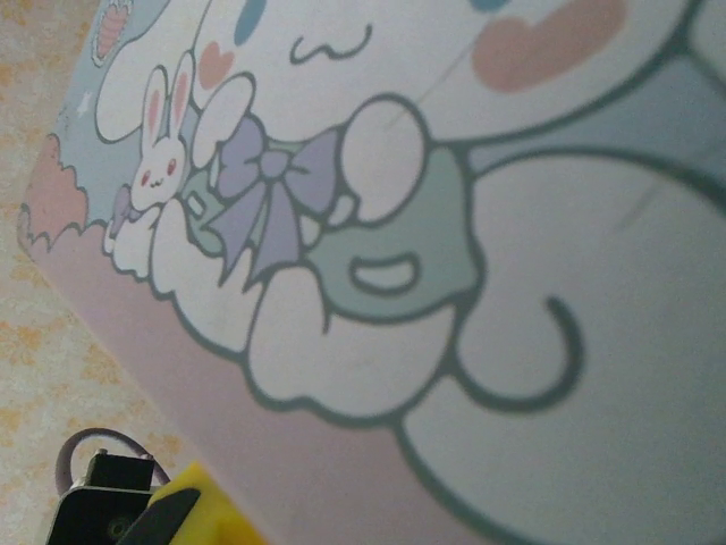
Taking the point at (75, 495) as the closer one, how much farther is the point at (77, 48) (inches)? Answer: ~15.5 inches
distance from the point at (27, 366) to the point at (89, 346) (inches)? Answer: ~2.5 inches
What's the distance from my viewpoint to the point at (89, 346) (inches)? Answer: ~21.8 inches
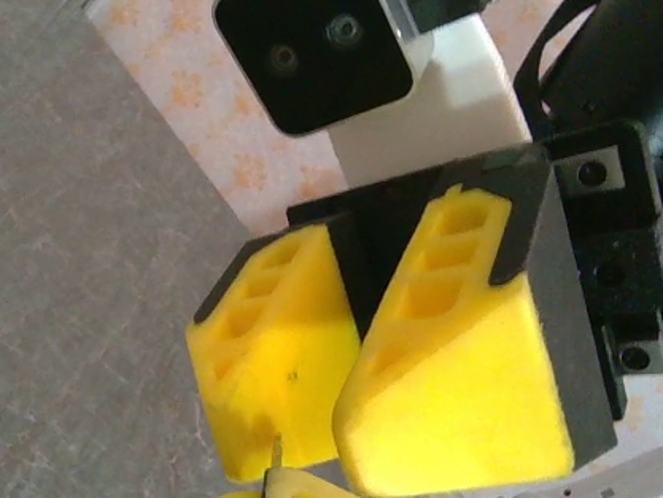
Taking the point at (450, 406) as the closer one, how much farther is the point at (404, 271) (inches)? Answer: ~0.8 inches
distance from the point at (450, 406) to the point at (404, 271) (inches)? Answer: ~1.2 inches
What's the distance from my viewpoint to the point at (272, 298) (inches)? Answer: ~5.3 inches
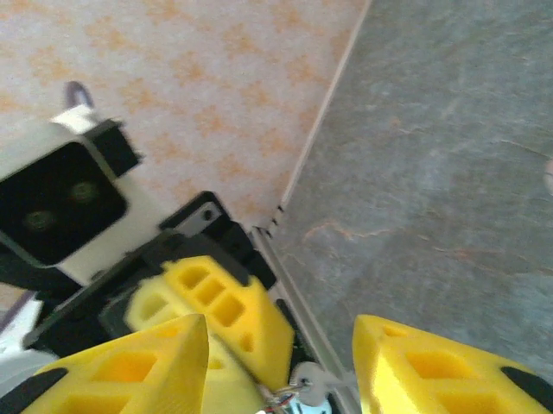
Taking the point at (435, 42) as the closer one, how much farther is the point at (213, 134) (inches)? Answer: ~9.6 inches
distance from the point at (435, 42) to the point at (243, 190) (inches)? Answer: ~16.7 inches
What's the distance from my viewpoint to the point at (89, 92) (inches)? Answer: ~20.7 inches
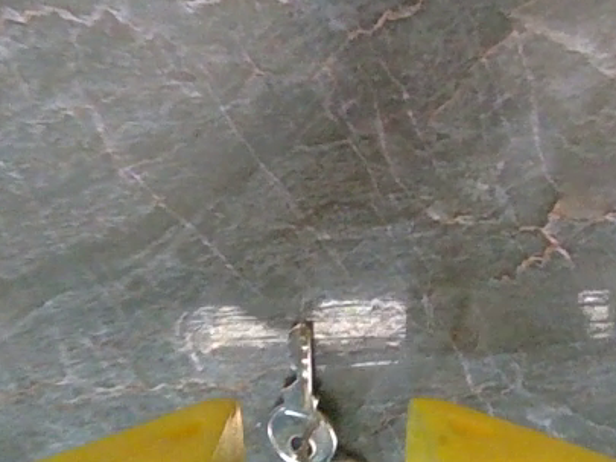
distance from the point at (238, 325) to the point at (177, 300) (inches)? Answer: ~0.5 inches
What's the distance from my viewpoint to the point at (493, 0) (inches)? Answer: ~3.1 inches
